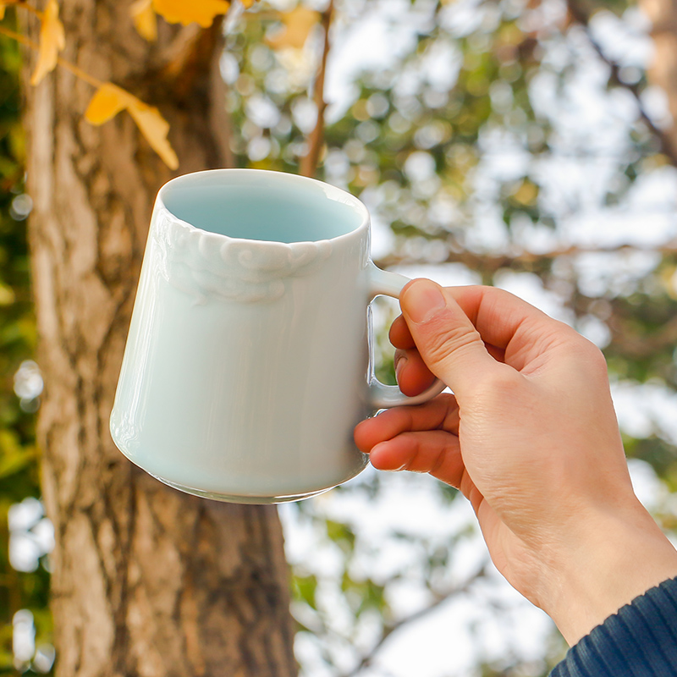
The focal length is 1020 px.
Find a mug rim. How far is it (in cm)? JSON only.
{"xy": [278, 176], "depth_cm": 38.8}
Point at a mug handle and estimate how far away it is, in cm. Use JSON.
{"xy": [376, 386], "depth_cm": 38.3}
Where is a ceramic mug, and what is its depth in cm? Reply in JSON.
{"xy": [253, 339], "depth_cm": 33.3}
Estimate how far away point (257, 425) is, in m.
0.339
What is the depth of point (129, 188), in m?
0.480
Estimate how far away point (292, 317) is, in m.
0.335
